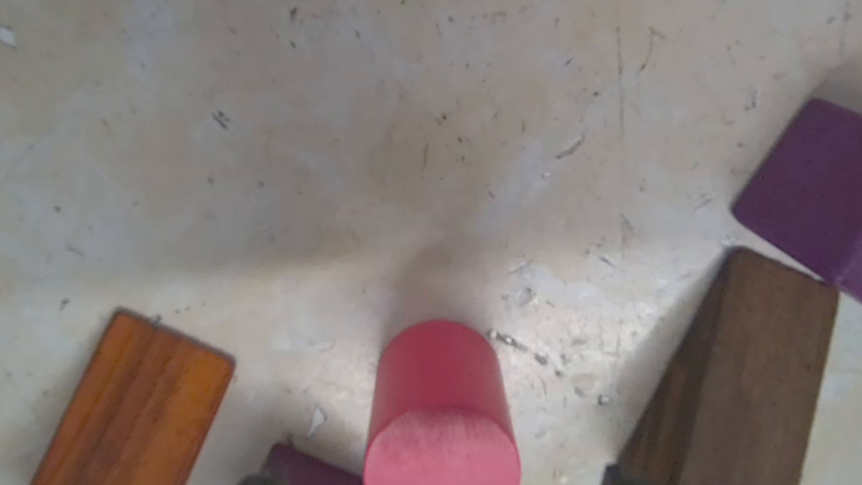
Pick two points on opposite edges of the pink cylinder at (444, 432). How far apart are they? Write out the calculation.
Physical size ≈ 2.6 cm
Edge pixels: (367, 449), (509, 419)
Size in pixels = √((509 − 367)² + (449 − 419)²) = 145 px
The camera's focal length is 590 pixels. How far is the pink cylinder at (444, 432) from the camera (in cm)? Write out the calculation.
Depth = focal length × physical size ÷ size in pixels = 590 × 2.6 ÷ 145 = 10.6 cm
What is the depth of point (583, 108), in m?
0.12
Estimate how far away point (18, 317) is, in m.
0.13
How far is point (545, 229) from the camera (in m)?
0.13
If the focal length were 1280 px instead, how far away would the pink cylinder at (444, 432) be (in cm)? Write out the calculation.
Depth = focal length × physical size ÷ size in pixels = 1280 × 2.6 ÷ 145 = 23.0 cm
